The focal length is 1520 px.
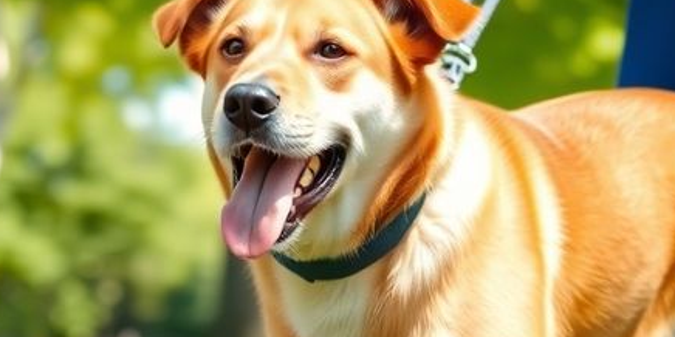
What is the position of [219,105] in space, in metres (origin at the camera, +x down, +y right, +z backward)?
(-0.10, -0.19, -2.48)

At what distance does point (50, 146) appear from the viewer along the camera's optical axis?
41.0 metres

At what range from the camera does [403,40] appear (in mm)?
2652

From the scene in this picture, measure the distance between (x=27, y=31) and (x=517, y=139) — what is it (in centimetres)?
3225

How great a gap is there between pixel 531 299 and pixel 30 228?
41.8 metres

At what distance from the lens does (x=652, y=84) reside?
11.5ft

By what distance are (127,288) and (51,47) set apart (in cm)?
1926

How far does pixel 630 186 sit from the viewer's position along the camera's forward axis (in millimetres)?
2986

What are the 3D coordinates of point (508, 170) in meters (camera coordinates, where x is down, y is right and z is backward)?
(0.00, 0.31, -2.77)

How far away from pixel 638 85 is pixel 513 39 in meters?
14.3

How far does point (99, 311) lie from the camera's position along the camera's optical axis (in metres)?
47.6

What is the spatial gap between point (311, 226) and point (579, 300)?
0.58 meters

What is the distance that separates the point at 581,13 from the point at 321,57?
1513 cm

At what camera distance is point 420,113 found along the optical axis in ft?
8.61

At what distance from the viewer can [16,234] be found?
139 ft

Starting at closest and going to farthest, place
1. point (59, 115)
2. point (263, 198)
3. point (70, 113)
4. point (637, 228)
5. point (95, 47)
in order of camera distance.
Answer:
1. point (263, 198)
2. point (637, 228)
3. point (95, 47)
4. point (70, 113)
5. point (59, 115)

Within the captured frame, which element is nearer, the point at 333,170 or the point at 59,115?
the point at 333,170

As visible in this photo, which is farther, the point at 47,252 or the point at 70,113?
the point at 47,252

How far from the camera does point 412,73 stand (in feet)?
8.63

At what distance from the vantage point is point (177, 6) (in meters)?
2.79

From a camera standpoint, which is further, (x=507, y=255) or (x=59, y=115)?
(x=59, y=115)

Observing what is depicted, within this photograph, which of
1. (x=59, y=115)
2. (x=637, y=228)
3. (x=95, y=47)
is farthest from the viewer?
(x=59, y=115)

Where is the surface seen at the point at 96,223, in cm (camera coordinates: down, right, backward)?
(162, -709, -4458)
